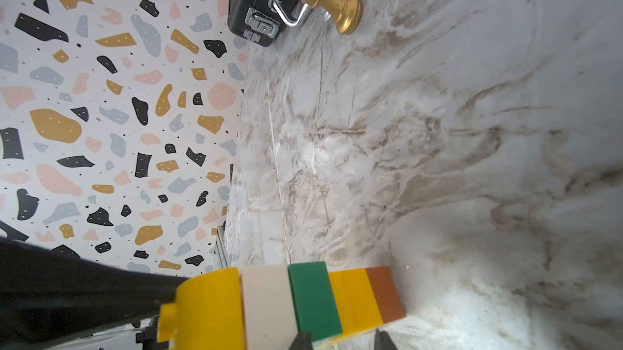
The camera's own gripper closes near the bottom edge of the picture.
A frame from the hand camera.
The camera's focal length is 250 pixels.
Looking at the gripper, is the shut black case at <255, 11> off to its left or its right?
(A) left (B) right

A

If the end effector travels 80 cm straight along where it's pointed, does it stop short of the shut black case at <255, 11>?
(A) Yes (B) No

B

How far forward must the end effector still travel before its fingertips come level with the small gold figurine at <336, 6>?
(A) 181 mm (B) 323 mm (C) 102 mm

A

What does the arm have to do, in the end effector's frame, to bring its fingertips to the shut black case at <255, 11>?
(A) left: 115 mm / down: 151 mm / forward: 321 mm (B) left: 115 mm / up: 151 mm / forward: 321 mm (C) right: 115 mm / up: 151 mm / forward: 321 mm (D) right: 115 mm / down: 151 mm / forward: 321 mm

B

